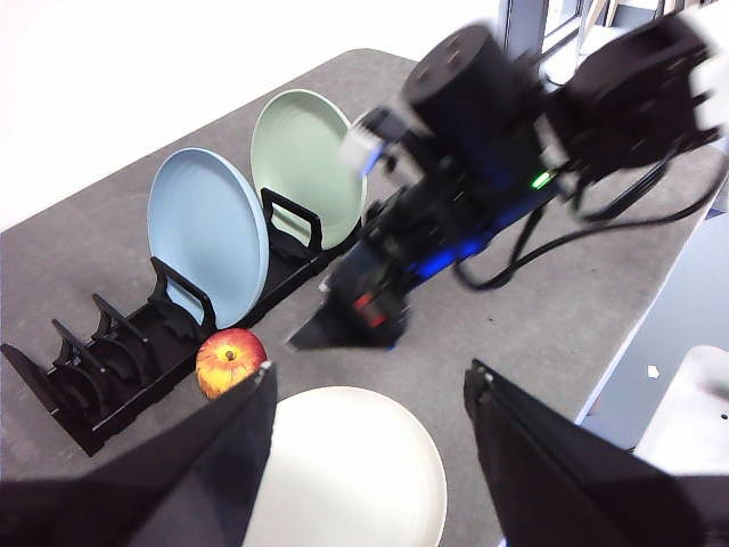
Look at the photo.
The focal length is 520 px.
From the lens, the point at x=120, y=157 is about 87.9 cm away.
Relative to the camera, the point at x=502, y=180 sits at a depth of 31.2 cm.
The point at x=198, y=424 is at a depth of 9.6 cm.
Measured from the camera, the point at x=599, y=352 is 56.2 cm away.
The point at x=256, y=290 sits 53.5 cm from the camera.
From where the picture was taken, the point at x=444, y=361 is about 56.4 cm away.
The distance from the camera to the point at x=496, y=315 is 60.6 cm.
